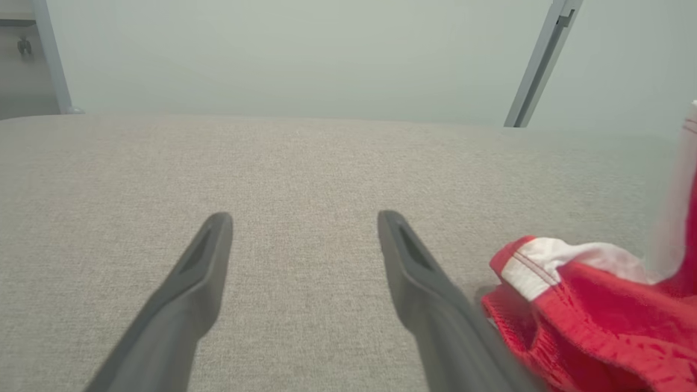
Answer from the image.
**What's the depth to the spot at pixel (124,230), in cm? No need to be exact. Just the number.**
25

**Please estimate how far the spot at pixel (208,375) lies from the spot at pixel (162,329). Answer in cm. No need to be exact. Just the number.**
14

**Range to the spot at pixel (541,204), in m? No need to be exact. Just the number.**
0.35

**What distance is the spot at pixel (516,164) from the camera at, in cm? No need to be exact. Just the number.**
41

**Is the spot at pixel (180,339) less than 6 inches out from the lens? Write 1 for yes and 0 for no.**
1

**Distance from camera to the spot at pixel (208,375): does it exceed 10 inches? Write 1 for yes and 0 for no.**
0

